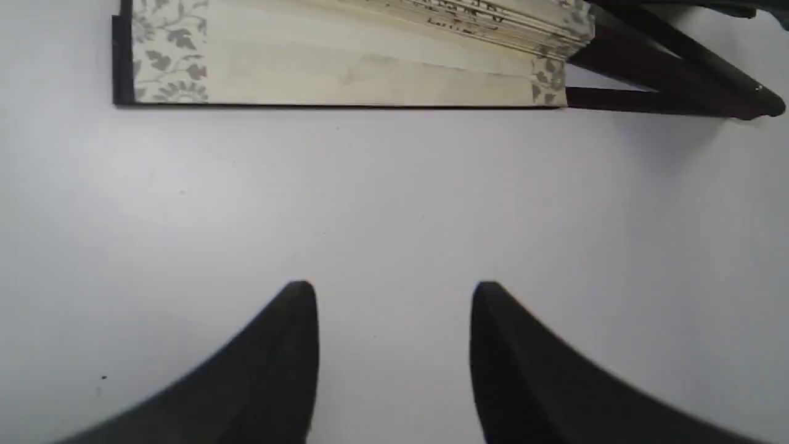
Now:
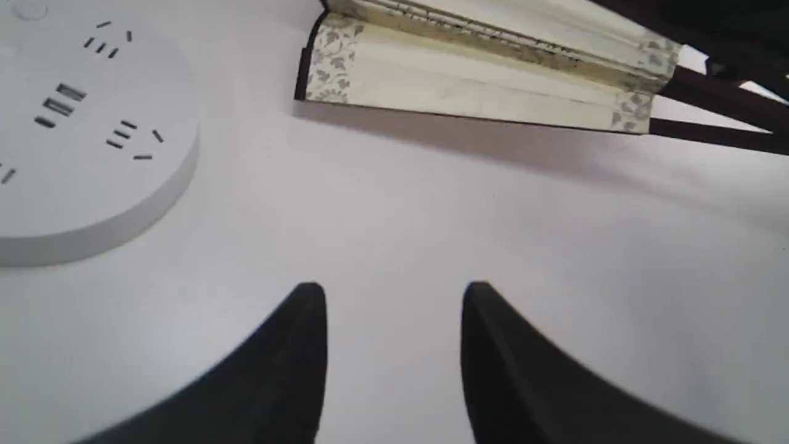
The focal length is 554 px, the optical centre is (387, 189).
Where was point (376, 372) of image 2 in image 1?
[292, 275]
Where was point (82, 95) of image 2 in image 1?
out of view
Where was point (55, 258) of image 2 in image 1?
out of view
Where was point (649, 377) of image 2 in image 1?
[622, 274]
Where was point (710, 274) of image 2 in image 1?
[716, 151]
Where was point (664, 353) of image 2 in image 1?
[644, 246]
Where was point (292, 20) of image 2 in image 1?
out of view
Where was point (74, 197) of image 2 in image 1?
out of view
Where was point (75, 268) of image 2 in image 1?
out of view
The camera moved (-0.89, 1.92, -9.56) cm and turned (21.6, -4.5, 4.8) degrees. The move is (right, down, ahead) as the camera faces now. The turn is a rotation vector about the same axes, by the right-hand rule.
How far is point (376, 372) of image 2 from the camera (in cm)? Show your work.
Match in image 1: (292, 275)
Lens distortion: small
With the camera's turn undone = (292, 275) rotated by (-21.6, 4.5, -4.8) degrees = (344, 519)
Shift in y = 519 − 372 = 147 px
Pixels from centre = 519 − 189 = 330 px
Depth = (focal length × move down − pixels from centre × move ahead) / shift = (554 × 1.92 − 330 × (-9.56)) / 147 = (1063.68 − (-3154.8)) / 147 = 4218.48 / 147 = 28.7 cm
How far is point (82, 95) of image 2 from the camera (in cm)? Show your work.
Match in image 1: out of view, so can't triangulate
Estimated depth ≈ 26.9 cm
